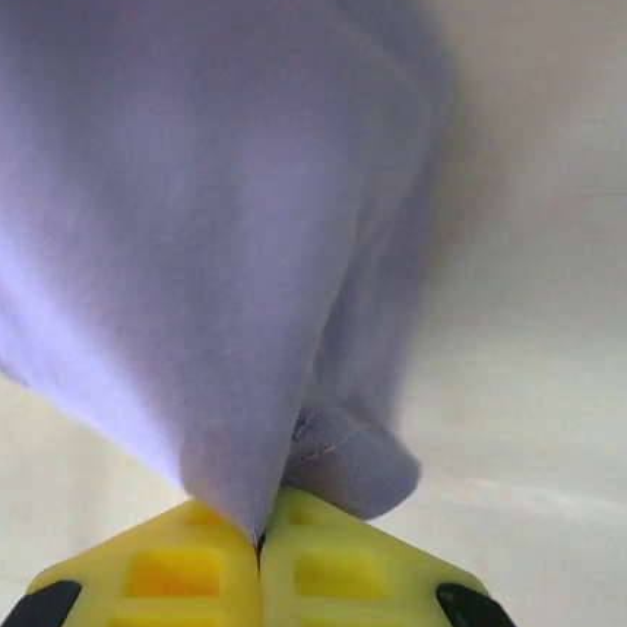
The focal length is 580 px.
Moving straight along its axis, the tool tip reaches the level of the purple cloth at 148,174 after 10.8 cm.
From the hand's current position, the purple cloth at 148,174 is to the left.
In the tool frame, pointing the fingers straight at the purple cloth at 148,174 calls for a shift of 3.4 cm left and 3.1 cm up.
